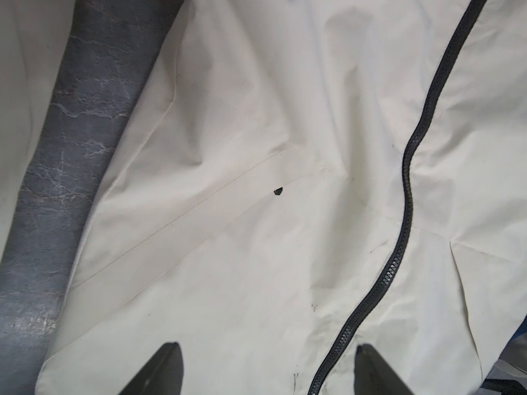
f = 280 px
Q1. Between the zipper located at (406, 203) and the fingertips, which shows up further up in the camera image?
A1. The zipper located at (406, 203) is further up in the camera image.

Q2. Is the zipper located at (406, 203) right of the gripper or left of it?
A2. I'd say right.

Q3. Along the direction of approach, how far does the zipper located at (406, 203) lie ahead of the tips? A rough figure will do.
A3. Around 14 centimetres forward.

